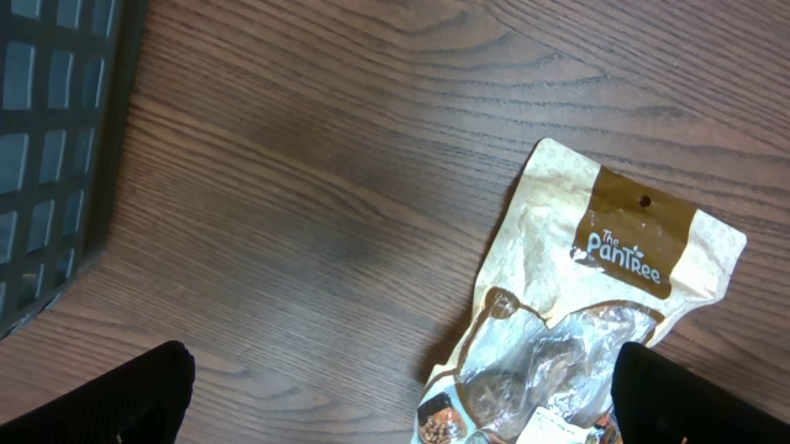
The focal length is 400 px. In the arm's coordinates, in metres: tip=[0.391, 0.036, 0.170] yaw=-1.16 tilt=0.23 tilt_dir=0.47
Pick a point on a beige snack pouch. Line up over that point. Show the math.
Beige snack pouch: at (610, 258)
Where the gripper would land: (400, 216)
Gap right in the picture: about 0.129 m
Gap up in the picture: about -0.020 m
Picture right, in the arm's axes = (cos(yaw), sin(yaw)) = (cos(-1.16), sin(-1.16)) = (0.399, -0.917)
Picture up, in the arm's axes = (-sin(yaw), cos(yaw)) = (0.917, 0.399)
Move = gap right * picture right + gap up * picture up = 0.129 * (0.399, -0.917) + (-0.020) * (0.917, 0.399) = (0.033, -0.126) m
New position = tip + move = (0.391, 0.036) + (0.033, -0.126) = (0.424, -0.090) m
Distance to move = sqrt(0.033^2 + (-0.126)^2) = 0.130 m
Lined up before moving (within 0.02 m)? 0.130 >= 0.02, so no
